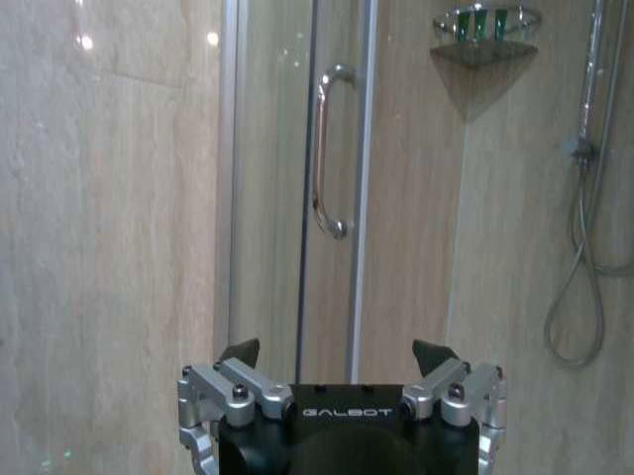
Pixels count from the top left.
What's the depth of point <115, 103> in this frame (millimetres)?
Its depth is about 652 millimetres.
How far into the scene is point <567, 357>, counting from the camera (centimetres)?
Roughly 88.8 centimetres.
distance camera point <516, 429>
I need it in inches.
It's 39.3 inches away.
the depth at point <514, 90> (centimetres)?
It's 103.5 centimetres away.
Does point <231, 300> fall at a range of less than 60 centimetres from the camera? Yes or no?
No.
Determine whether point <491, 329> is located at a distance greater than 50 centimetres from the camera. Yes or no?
Yes.
